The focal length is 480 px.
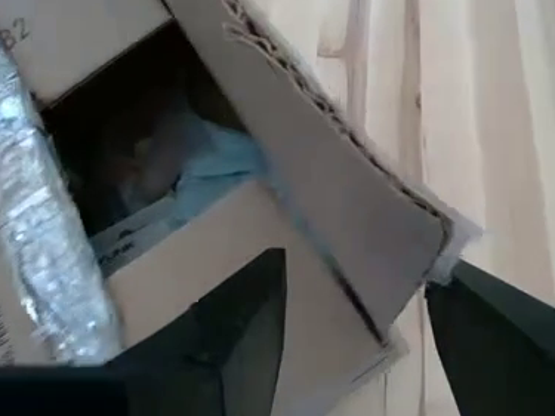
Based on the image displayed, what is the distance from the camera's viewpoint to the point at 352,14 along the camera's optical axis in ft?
1.394

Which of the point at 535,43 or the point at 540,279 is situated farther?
the point at 535,43

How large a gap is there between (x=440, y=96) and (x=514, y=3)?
0.430 ft

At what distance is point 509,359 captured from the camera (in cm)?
6.8

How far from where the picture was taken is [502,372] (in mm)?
70

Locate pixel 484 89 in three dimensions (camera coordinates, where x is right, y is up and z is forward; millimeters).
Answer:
(171, 98, 379)

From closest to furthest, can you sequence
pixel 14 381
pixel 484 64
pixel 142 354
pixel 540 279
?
1. pixel 14 381
2. pixel 142 354
3. pixel 540 279
4. pixel 484 64

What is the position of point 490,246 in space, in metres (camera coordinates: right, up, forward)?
(0.149, -0.027, 0.325)

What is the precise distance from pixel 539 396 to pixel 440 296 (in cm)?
3.3

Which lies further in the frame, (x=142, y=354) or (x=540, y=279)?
(x=540, y=279)

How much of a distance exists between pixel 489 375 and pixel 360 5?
415 mm

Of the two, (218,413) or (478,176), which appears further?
(478,176)

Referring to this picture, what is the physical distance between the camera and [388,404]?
28.9 cm

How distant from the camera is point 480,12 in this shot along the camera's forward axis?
412 mm

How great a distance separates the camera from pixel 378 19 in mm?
420

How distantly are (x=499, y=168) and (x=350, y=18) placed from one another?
0.619 ft

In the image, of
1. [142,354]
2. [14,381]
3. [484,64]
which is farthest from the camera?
[484,64]

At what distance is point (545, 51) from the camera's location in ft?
1.273

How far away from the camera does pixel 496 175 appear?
0.348 meters

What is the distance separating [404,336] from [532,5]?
32.4 cm

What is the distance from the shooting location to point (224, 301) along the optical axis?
7.7cm

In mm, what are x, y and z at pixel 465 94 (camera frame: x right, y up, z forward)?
(155, 93, 379)

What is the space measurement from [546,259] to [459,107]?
13.6 cm
